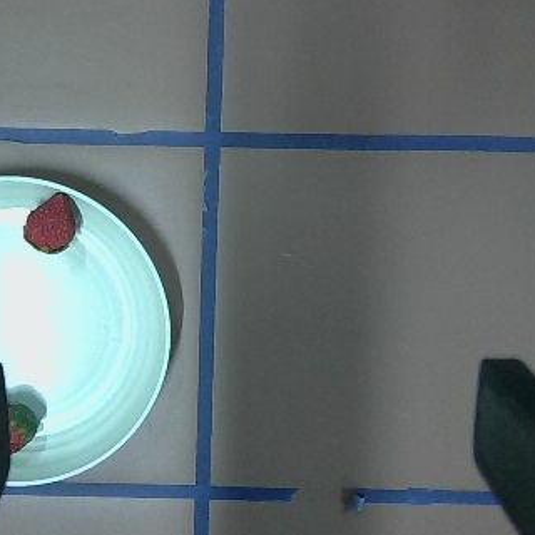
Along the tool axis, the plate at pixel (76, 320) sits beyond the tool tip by 33 centimeters.
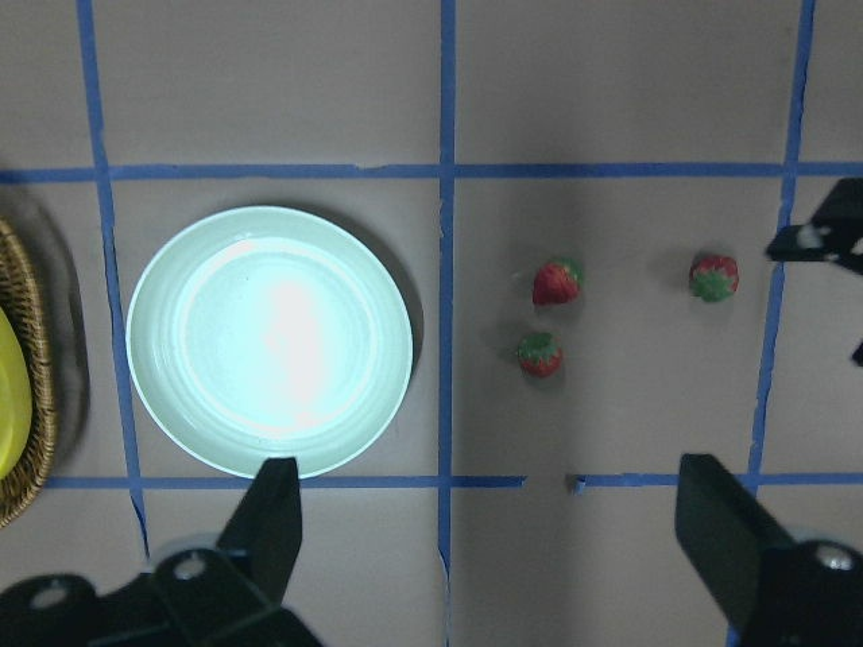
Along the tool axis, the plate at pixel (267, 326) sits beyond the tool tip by 29 centimeters.
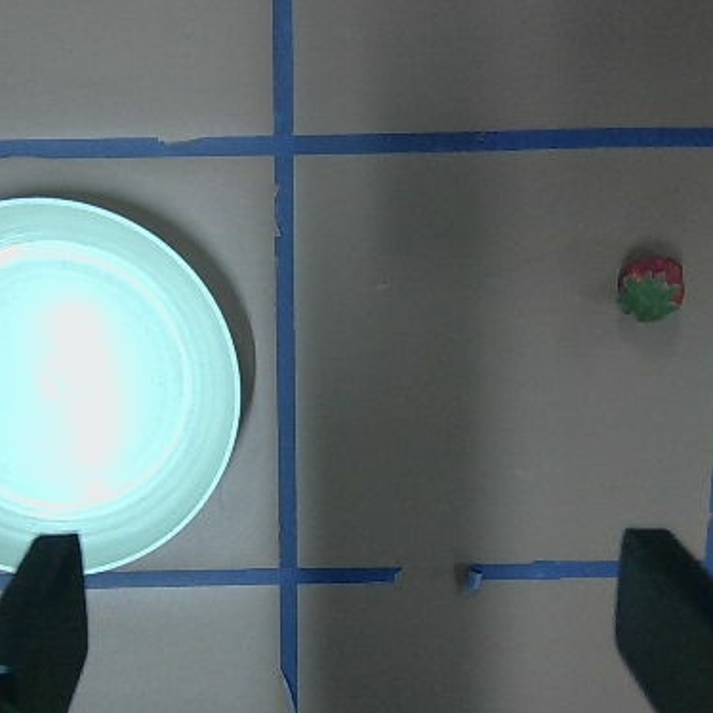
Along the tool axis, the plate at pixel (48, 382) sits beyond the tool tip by 30 centimeters.
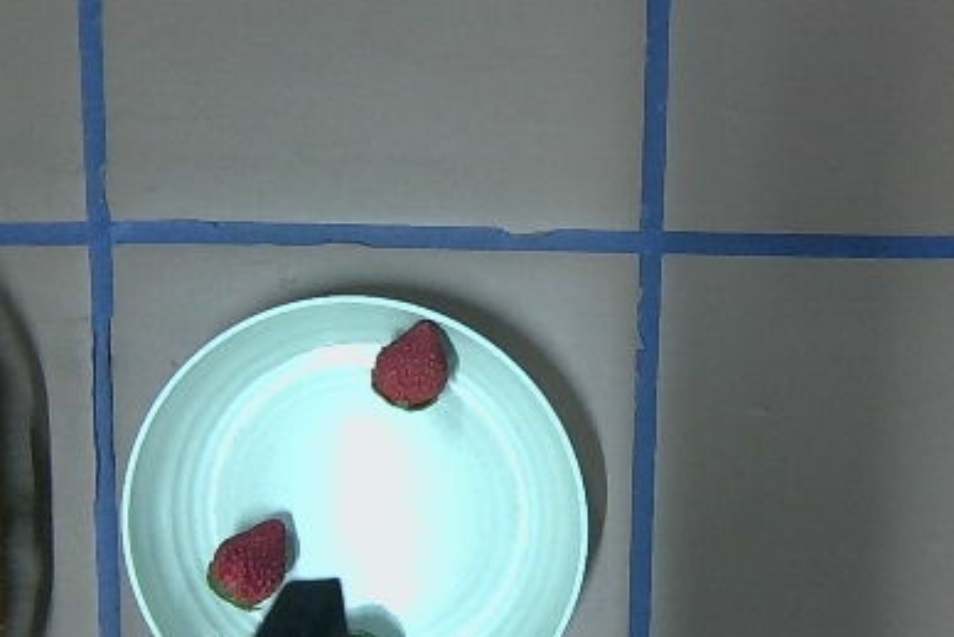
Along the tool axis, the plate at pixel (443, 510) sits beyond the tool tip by 32 centimeters.
